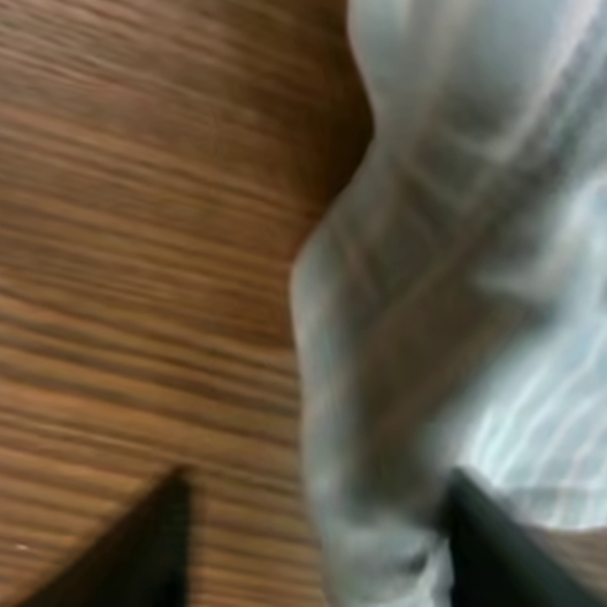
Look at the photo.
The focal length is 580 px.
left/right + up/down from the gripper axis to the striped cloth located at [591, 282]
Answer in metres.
right: 0.054 m and up: 0.024 m

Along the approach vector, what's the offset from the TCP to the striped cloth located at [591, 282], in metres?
0.032 m

